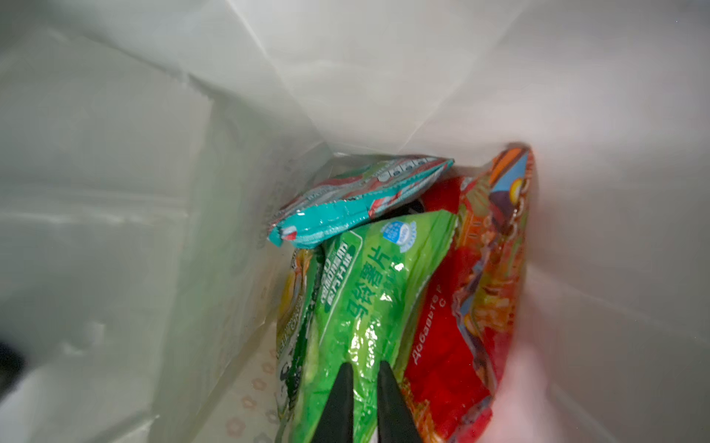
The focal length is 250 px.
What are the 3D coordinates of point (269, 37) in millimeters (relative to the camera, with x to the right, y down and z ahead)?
(-26, -53, 72)

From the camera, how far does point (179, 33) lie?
66 mm

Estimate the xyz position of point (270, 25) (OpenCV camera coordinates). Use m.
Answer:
(-0.024, -0.052, 0.067)

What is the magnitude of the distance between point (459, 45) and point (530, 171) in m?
0.05

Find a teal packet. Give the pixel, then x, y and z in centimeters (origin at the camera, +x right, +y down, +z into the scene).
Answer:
[346, 207], at (-0.9, -1.4, 14.9)

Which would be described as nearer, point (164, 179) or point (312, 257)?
point (164, 179)

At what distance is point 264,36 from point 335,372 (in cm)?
12.0

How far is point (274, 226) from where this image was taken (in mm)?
166

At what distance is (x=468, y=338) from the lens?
0.10 metres

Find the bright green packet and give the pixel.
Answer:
[369, 292]

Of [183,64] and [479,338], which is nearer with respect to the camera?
[183,64]

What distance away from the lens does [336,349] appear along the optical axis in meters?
0.11

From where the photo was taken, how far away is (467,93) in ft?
0.26

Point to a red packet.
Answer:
(442,345)

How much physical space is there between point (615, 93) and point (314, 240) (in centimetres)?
14.2

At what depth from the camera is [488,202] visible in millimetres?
92

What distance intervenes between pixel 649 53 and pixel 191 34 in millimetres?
104

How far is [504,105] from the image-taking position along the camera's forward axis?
78 mm

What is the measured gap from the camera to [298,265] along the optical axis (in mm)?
196

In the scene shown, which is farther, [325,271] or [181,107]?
[325,271]
